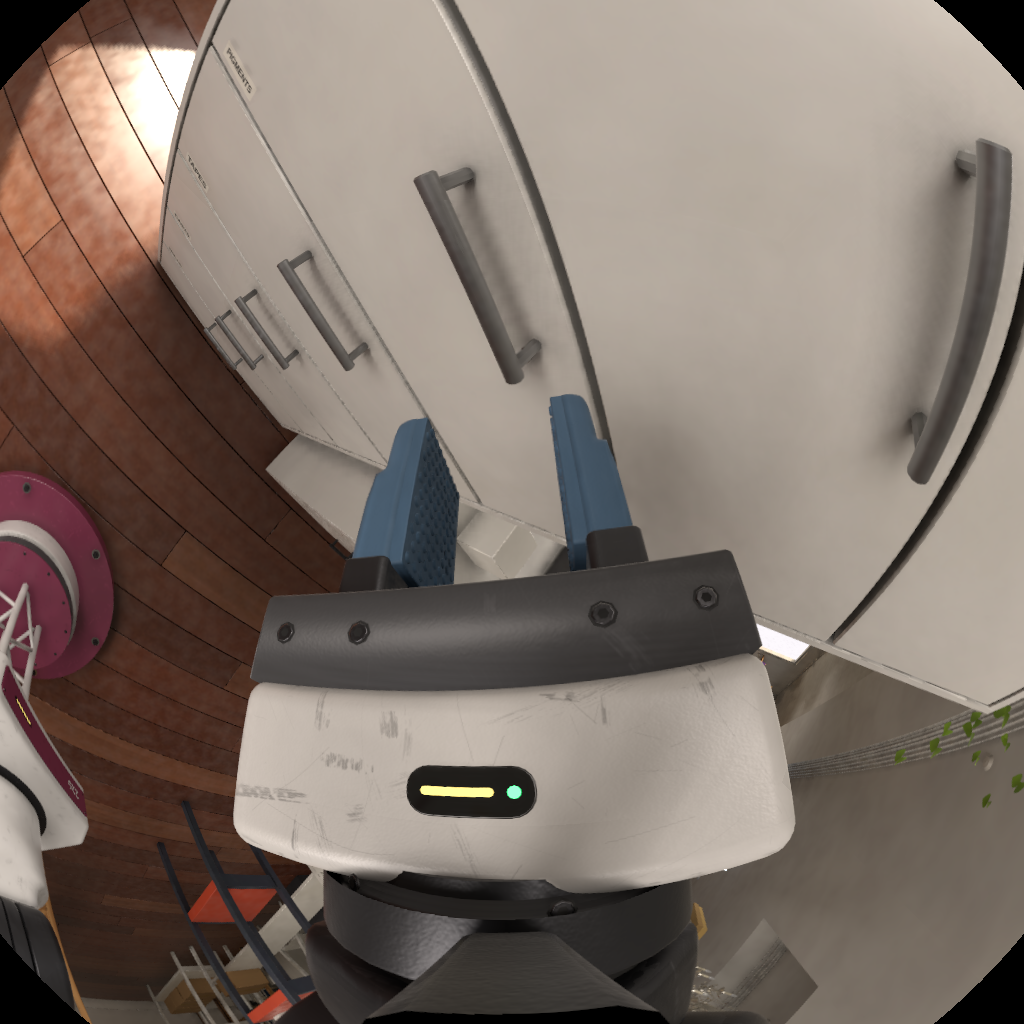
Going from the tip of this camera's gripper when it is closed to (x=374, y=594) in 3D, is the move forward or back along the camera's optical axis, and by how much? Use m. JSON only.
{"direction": "back", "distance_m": 0.058}

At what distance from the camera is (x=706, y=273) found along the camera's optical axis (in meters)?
0.124

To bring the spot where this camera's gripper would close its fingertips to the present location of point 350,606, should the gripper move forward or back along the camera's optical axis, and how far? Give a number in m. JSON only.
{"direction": "back", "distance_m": 0.059}

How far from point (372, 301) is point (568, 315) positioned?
6.87 inches

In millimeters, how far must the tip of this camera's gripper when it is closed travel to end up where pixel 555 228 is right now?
110

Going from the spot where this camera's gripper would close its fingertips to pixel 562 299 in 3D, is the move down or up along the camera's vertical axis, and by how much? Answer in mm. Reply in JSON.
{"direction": "up", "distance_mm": 87}

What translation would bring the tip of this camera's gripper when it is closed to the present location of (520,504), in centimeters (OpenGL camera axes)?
(1.3, -1.2, -28.2)

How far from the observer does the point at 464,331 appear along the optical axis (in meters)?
0.244

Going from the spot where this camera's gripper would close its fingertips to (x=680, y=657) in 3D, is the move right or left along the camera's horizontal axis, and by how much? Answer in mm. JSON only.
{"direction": "right", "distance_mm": 30}

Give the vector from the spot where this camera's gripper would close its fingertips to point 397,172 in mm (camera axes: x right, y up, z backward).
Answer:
(-58, 165, -26)

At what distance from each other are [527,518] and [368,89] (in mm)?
398

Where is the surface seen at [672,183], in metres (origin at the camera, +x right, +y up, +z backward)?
(0.058, 0.118, -0.101)

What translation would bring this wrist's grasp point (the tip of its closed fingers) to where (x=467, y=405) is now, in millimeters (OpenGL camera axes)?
(-32, 67, -188)

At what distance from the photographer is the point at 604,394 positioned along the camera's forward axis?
0.217 metres

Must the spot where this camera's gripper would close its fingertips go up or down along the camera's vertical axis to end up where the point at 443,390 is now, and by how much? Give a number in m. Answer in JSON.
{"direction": "up", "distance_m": 0.082}

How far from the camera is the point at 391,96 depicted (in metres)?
0.112

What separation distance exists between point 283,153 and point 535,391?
0.265m

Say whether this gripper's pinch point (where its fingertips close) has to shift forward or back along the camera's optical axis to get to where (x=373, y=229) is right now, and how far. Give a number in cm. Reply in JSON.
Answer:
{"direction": "forward", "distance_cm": 7.3}

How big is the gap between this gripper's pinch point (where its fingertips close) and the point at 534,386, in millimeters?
135

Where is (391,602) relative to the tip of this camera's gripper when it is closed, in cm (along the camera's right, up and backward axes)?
(-1.8, -3.7, 6.0)
